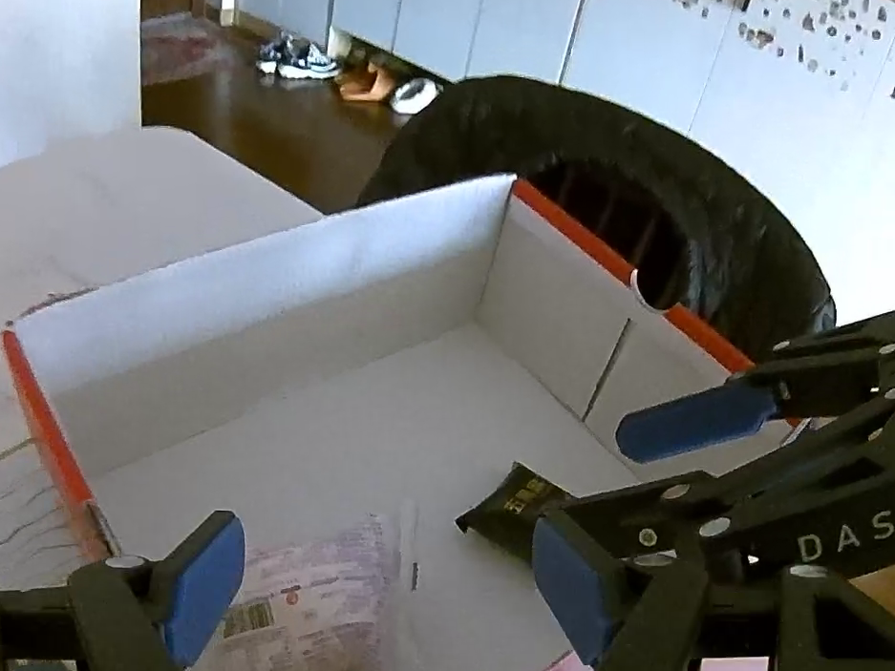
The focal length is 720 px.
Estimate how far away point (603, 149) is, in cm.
65.2
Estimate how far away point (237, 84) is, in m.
2.45
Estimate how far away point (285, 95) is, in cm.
242.8
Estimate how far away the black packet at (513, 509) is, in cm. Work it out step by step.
Physical size ≈ 3.9 cm
Edges: (493, 541), (537, 473)
Size in the image = √((537 − 493)² + (541 − 473)²) = 81 px
Distance = focal length × physical size ÷ size in the image = 720 × 3.9 ÷ 81 = 34.7 cm
